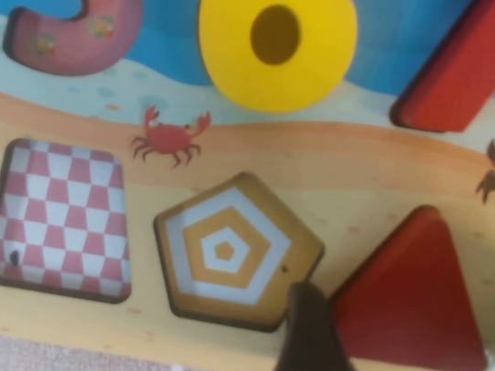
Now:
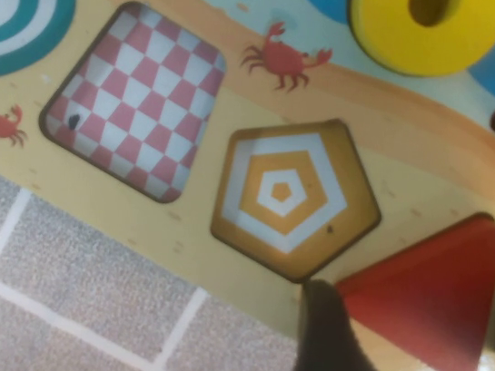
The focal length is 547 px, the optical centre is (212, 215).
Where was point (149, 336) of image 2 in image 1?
out of view
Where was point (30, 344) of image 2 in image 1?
out of view
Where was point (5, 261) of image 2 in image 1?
out of view
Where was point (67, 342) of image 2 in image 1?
out of view
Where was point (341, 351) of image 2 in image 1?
on the gripper
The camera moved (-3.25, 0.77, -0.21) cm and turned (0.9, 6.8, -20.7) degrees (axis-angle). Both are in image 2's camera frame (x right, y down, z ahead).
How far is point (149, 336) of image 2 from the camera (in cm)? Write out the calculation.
In image 1: out of view, so can't triangulate
Estimated depth ≈ 13.7 cm
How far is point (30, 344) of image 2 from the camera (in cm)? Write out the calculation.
In image 1: out of view, so can't triangulate
Estimated depth ≈ 13.9 cm
